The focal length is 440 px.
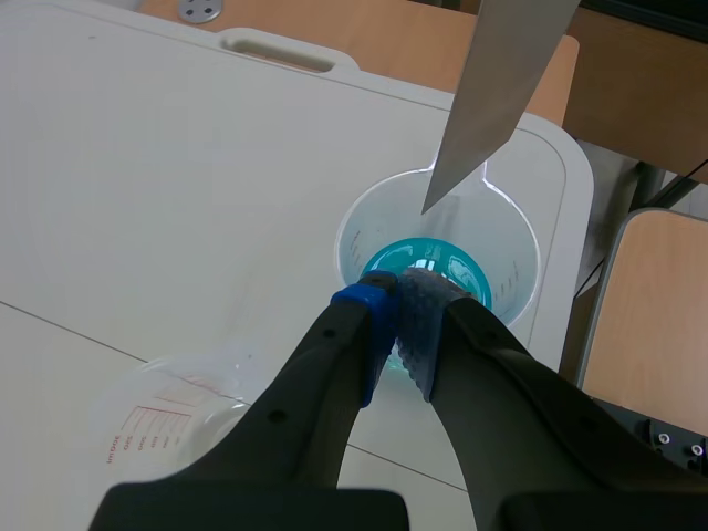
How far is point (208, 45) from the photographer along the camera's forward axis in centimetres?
36.7

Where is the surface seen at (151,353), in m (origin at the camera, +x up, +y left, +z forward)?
(-0.049, 0.128, 0.267)

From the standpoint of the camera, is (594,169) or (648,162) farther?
(594,169)

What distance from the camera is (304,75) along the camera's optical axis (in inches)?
13.82

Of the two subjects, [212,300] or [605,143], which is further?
[605,143]

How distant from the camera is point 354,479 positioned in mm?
236

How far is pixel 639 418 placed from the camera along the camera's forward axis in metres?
0.417

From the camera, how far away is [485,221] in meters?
0.225

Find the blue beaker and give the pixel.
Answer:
(436, 254)

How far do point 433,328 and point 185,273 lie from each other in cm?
22.3

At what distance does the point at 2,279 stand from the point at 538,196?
36.7cm

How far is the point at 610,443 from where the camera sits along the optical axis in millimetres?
62

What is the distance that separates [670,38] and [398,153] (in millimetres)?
664

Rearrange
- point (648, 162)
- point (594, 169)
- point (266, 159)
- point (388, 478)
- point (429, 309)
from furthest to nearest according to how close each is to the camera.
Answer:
point (594, 169) > point (648, 162) > point (266, 159) > point (388, 478) > point (429, 309)

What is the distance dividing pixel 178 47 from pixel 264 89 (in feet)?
0.306

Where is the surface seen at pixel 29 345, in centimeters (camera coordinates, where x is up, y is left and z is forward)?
(-4.6, 20.8, 27.2)

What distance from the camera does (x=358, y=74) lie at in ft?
1.151

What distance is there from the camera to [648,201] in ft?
3.497
